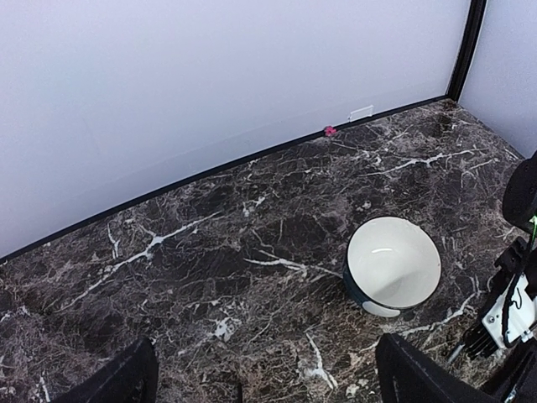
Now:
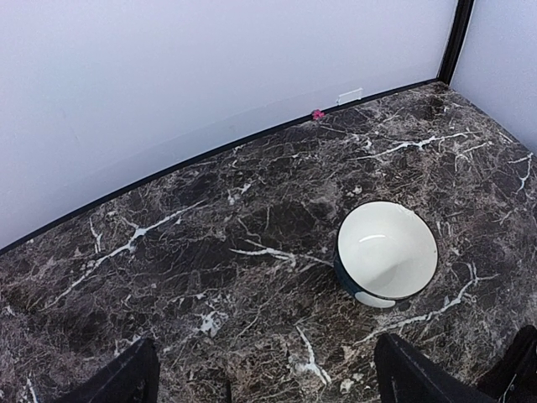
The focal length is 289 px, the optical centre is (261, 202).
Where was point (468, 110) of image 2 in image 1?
[475, 127]
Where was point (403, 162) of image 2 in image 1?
[411, 178]
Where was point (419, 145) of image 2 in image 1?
[427, 162]
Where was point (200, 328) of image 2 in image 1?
[214, 333]
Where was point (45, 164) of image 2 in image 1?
[66, 171]
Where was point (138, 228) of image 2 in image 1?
[155, 236]
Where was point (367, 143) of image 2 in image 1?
[377, 159]
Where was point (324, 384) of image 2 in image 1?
[331, 389]
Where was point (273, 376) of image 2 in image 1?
[283, 380]
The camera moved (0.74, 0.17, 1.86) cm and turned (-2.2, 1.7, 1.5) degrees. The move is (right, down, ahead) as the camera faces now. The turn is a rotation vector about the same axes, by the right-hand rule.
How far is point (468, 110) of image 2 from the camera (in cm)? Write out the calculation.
Same point in image 1: (475, 127)
Lens distortion: too large to triangulate
Depth by eye ≈ 51.6 cm
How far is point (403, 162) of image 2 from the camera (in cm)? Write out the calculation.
Same point in image 1: (411, 178)
Lens distortion: too large to triangulate
Depth by eye ≈ 42.3 cm
